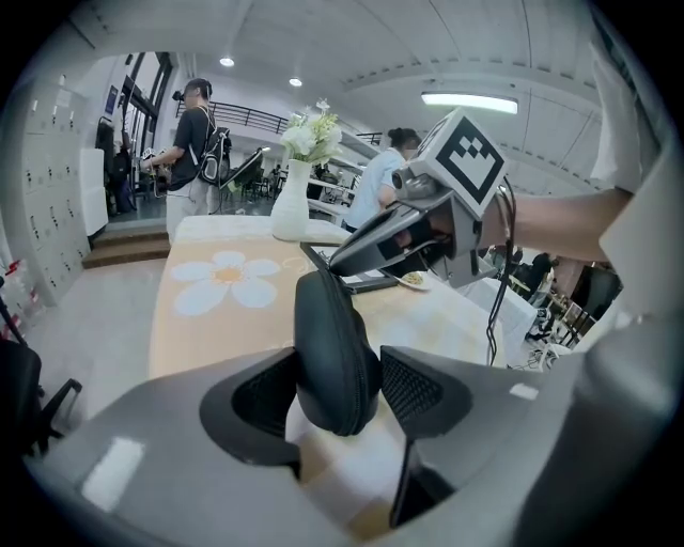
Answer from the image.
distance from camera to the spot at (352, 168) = 100.4 inches
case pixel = (335, 347)
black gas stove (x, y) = not visible
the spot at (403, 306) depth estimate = 11.0 inches
